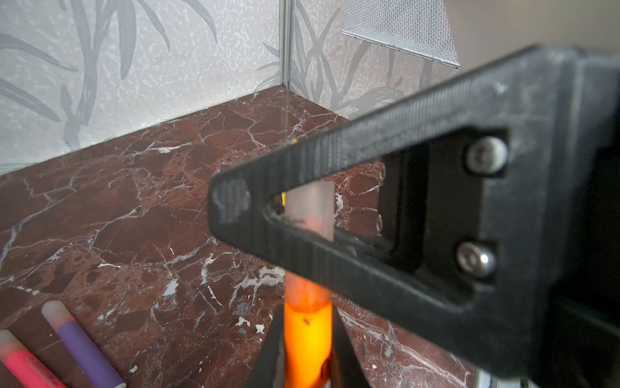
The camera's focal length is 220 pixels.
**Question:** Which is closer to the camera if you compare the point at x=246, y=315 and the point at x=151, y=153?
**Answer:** The point at x=246, y=315

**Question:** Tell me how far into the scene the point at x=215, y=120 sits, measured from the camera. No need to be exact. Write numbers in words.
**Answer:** Fifty-five centimetres

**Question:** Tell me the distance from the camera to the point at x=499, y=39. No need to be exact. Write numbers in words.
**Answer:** Seven centimetres

